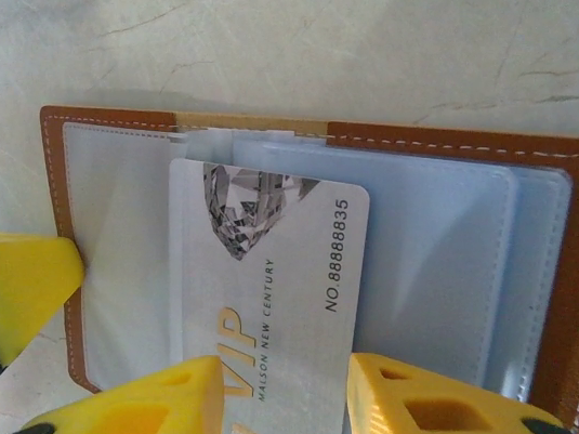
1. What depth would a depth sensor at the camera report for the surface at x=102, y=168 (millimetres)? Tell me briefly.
Roughly 129 millimeters from the viewpoint.
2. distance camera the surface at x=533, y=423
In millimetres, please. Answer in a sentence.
I'd estimate 62 millimeters.
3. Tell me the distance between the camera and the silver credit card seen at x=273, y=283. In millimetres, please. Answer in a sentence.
I'd estimate 100 millimeters.
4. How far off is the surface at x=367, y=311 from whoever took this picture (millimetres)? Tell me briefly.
91 millimeters or so.
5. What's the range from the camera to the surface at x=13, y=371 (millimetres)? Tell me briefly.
Roughly 189 millimeters.
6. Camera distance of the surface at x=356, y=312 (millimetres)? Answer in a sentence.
It's 92 millimeters away.
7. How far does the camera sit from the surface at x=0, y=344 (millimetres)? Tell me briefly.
Around 109 millimeters.
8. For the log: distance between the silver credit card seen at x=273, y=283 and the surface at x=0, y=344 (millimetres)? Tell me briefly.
Estimated: 75 millimeters.
